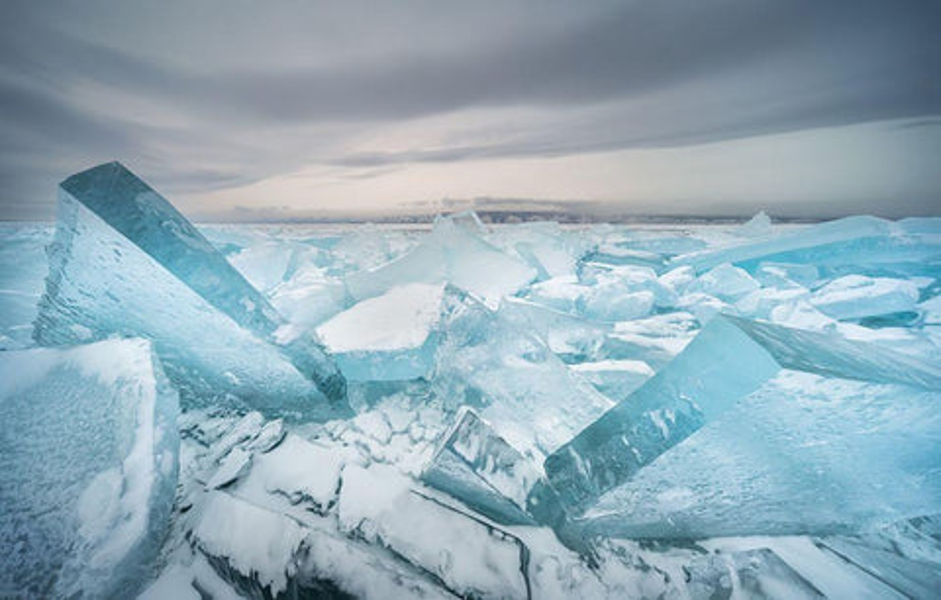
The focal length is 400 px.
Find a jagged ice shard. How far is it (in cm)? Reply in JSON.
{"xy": [175, 300], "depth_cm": 126.2}
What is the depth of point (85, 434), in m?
1.072
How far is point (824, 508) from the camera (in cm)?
109.2
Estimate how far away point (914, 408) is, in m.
0.948
